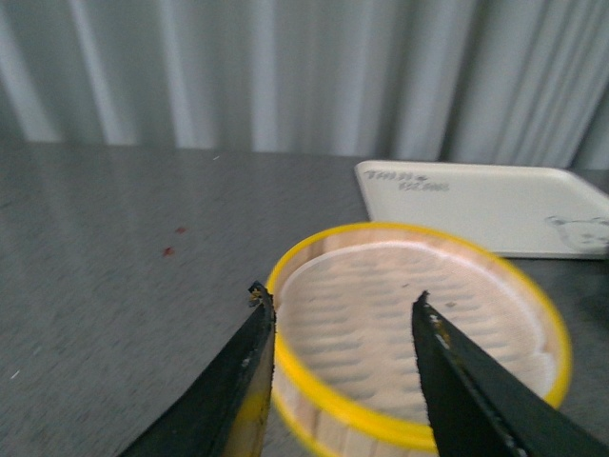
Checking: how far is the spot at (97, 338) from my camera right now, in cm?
roughly 32.2 cm

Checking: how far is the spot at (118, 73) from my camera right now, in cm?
roughly 65.2 cm

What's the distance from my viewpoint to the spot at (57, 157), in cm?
roughly 67.2 cm

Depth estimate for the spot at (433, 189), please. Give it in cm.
roughly 61.6 cm

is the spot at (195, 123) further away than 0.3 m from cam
yes

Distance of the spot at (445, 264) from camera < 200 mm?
no

